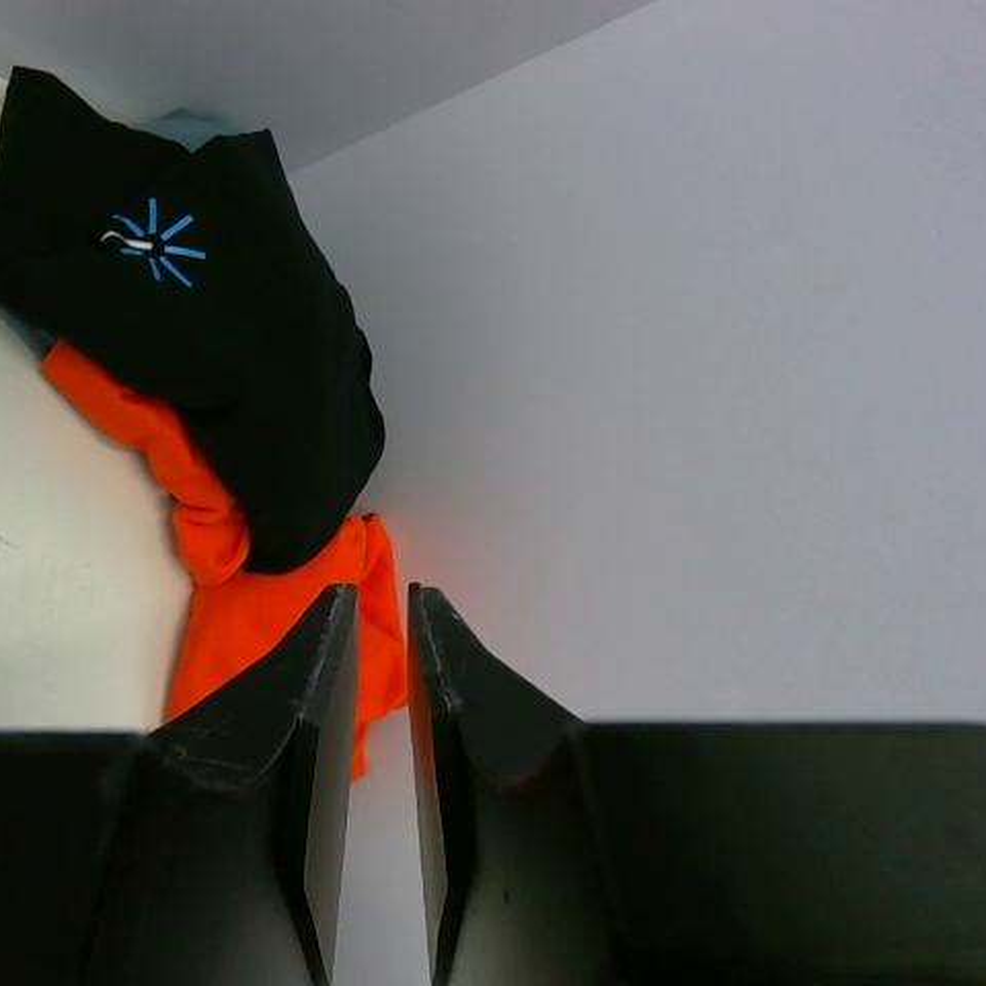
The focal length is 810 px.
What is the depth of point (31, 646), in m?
0.378
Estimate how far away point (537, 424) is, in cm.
50.0
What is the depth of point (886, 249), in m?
0.404
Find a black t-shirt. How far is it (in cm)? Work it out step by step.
Position in the image: (165, 257)
Edge pixels: (8, 85), (371, 469)
Span in the image = sqrt((371 - 8)^2 + (469 - 85)^2) = 528 px
Physical span: about 27.7 cm
Distance = focal length * physical span / span in the image = 810 * 27.7 / 528 = 42.5 cm
